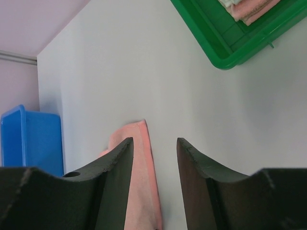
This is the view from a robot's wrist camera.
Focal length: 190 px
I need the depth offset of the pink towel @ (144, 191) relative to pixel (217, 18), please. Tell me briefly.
How much farther the pink towel @ (144, 191) is than pixel (217, 18) from the camera: 11.8cm.
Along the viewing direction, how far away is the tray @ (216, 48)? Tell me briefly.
The distance between the lens and the tray @ (216, 48) is 27.3cm.
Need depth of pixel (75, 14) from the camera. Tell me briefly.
Seen from the camera, pixel (75, 14) lies at a depth of 59.3cm.
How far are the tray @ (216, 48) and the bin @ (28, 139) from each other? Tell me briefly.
A straight line from the tray @ (216, 48) to the bin @ (28, 139) would be 58.6cm long.
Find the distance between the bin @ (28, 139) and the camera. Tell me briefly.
The distance from the camera to the bin @ (28, 139) is 56.1cm.
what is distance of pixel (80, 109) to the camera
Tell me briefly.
Looking through the camera, pixel (80, 109) is about 62.2cm away.
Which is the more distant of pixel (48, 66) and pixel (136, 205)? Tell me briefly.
Between pixel (48, 66) and pixel (136, 205), the more distant from the lens is pixel (48, 66).
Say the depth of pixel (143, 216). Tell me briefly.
Along the camera's viewing axis, pixel (143, 216) is 41.9cm out.
